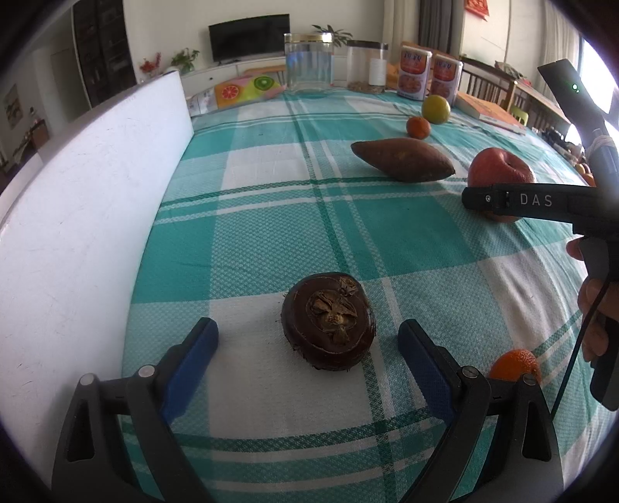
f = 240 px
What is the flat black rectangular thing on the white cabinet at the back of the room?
A television
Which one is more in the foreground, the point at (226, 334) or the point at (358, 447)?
The point at (358, 447).
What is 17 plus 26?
43
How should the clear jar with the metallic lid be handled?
Grip it firmly and avoid dropping it
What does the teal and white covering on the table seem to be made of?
It seems to be made of woven fabric.
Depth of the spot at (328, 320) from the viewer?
3.7 inches.
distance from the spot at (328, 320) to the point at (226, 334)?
2.2 inches.
